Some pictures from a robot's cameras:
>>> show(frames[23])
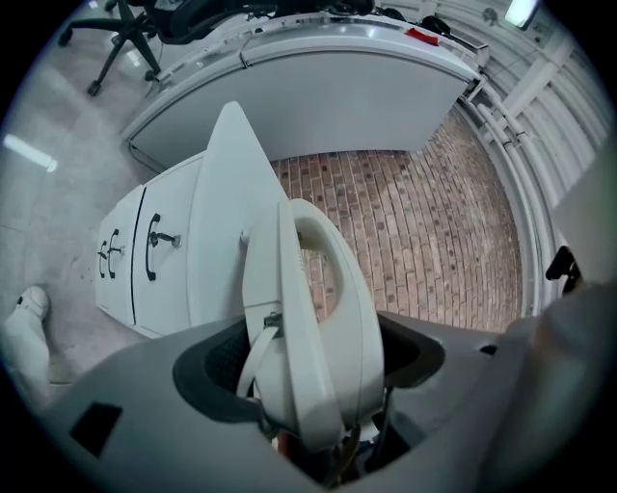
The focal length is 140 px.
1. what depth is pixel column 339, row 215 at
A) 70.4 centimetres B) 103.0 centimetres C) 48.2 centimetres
A)
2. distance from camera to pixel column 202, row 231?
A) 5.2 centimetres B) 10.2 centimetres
B)
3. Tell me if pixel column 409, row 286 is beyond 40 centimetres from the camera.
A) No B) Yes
B)
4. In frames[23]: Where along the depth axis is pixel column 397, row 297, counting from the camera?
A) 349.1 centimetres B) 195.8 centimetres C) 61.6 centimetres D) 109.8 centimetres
C)
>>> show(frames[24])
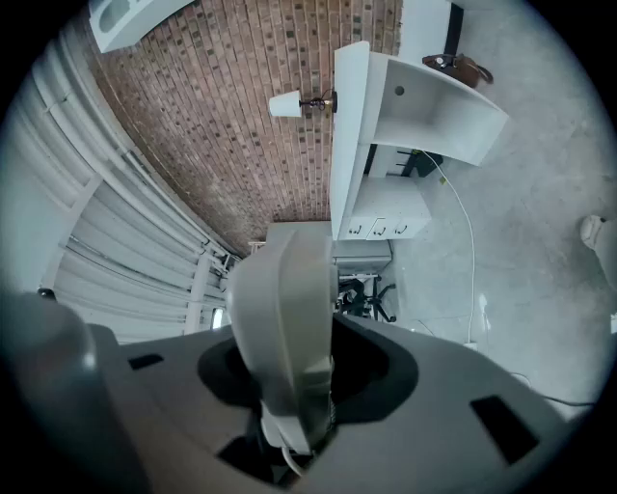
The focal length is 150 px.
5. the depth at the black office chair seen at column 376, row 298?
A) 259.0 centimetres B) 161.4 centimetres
B)
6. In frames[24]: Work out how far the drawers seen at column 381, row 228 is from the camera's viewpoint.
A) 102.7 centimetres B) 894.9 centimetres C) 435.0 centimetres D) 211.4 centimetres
A)
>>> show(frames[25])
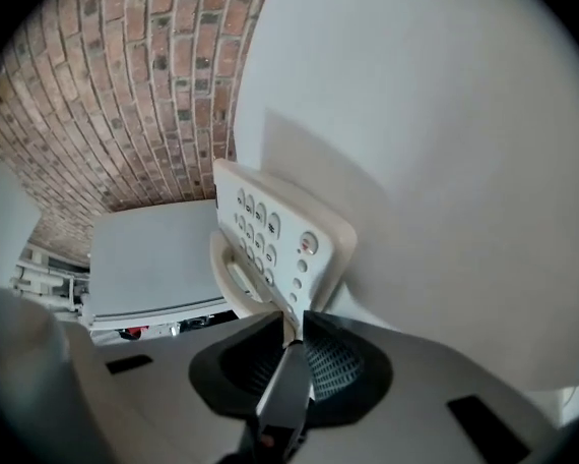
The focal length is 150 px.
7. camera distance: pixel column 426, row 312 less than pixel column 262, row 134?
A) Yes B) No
A)
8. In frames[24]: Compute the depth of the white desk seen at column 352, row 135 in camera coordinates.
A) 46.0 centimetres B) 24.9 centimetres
A)
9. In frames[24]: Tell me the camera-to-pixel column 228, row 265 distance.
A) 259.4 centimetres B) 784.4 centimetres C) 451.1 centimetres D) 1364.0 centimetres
A)
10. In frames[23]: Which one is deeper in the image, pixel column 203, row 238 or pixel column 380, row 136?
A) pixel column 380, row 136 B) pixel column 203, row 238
A)
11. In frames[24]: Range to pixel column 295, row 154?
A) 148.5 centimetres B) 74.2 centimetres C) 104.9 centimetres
C)
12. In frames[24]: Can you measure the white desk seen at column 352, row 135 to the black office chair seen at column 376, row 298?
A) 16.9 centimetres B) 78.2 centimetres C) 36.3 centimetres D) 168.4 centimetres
D)
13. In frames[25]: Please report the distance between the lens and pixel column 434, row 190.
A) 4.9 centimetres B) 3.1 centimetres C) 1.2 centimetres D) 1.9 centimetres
A)
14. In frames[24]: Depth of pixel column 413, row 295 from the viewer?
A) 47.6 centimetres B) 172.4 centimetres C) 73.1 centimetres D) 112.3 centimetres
D)
